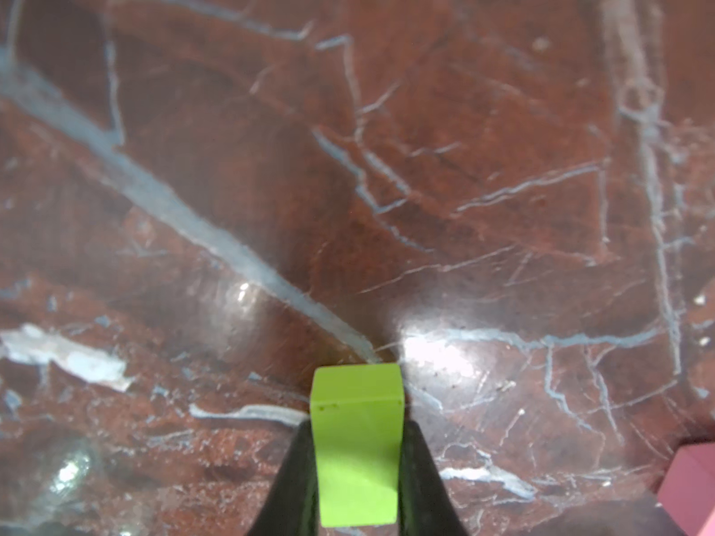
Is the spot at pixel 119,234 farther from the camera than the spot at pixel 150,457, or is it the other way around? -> the spot at pixel 150,457
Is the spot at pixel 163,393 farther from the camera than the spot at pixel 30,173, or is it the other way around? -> the spot at pixel 163,393
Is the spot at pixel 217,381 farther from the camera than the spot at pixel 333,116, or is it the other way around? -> the spot at pixel 217,381
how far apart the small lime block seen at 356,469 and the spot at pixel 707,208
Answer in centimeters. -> 11.1 centimeters
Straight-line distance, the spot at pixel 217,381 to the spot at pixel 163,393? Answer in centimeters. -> 1.7 centimeters
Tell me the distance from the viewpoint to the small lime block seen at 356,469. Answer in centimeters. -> 8.5 centimeters
